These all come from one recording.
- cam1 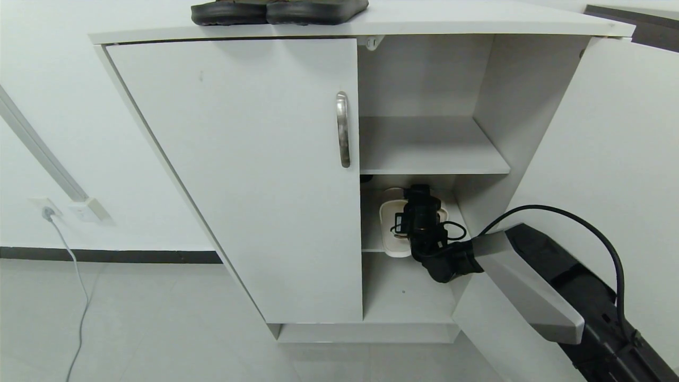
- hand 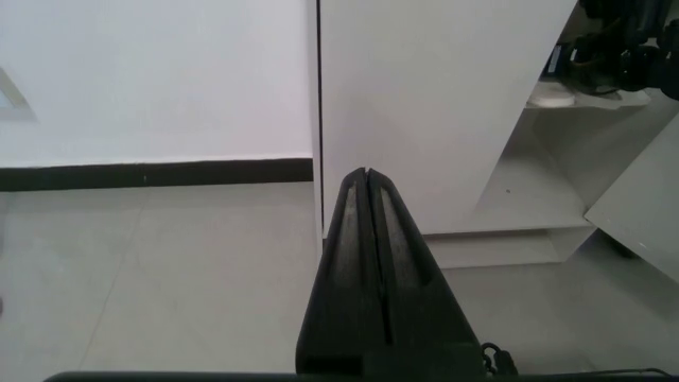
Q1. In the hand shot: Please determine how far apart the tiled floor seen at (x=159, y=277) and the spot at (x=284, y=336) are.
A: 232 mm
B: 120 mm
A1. A: 232 mm

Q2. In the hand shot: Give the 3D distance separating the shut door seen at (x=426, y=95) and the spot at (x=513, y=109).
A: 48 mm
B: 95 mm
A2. B: 95 mm

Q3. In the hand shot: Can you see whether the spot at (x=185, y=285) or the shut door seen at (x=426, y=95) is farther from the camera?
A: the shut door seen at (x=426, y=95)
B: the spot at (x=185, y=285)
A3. B: the spot at (x=185, y=285)

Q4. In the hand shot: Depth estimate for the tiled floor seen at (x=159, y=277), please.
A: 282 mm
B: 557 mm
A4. B: 557 mm

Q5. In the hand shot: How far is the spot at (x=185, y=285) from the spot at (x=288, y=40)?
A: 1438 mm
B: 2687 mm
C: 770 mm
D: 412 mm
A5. D: 412 mm

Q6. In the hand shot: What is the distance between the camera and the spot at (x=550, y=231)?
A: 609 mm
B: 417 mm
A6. A: 609 mm

